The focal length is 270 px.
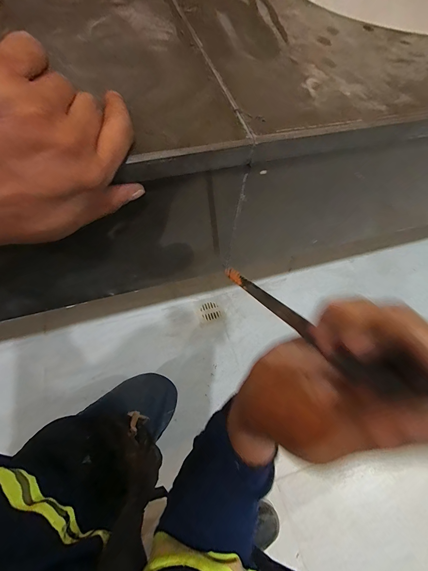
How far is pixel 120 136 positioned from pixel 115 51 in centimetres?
14.8

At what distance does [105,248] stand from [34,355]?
0.839 m

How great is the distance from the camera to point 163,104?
0.217 m

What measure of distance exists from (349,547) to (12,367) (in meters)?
1.106

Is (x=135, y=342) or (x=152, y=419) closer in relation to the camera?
(x=152, y=419)

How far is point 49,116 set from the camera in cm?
13.1

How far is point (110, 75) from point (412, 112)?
261 millimetres

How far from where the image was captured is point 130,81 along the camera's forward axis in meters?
0.233

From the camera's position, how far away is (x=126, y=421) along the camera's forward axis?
0.453 meters

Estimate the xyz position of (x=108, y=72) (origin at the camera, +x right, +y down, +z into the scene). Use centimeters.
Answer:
(-9.1, -18.5, 23.6)

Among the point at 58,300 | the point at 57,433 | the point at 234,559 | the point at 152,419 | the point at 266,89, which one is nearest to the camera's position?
the point at 266,89

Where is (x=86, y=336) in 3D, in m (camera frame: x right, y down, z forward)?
(-0.439, 0.176, 0.934)

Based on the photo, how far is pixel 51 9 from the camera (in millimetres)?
285

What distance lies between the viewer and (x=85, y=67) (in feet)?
0.770

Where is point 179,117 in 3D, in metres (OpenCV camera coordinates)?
(-0.026, -0.129, 0.209)

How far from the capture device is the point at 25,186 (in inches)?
5.53

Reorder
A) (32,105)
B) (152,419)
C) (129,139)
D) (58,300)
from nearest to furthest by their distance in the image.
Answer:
(32,105) → (129,139) → (58,300) → (152,419)

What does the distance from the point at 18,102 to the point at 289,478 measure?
955mm

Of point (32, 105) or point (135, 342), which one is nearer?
point (32, 105)

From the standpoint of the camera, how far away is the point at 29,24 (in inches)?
10.31

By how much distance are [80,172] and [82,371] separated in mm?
887

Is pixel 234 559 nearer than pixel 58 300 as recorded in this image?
Yes

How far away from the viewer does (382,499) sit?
29.53 inches
